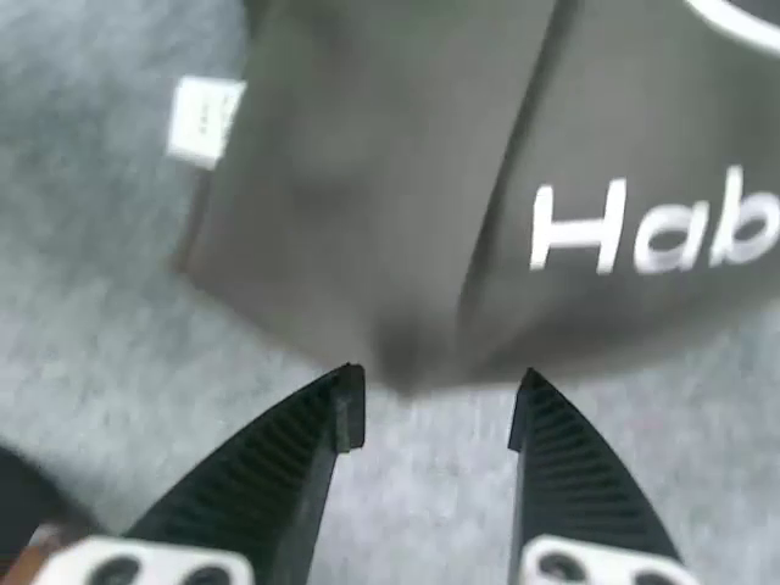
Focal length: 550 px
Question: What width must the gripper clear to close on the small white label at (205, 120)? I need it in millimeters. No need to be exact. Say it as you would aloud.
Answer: sixteen millimetres

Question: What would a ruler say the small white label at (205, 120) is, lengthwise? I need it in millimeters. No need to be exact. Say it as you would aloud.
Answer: twenty-four millimetres

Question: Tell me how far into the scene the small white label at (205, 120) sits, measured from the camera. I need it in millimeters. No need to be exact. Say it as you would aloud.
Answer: one hundred forty-two millimetres

